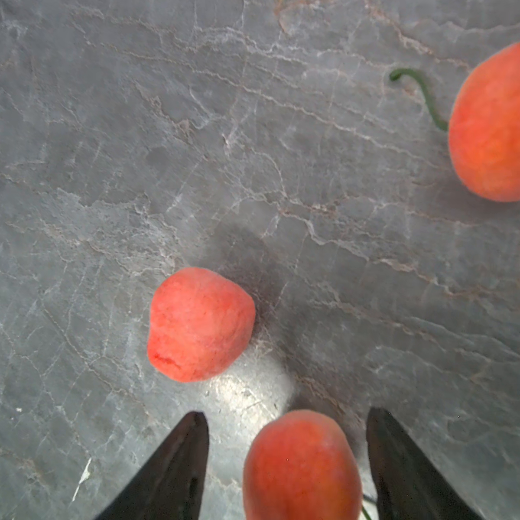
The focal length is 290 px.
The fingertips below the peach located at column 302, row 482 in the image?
No
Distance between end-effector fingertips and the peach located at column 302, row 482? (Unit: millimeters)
Around 16 mm
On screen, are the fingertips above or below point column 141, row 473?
Above
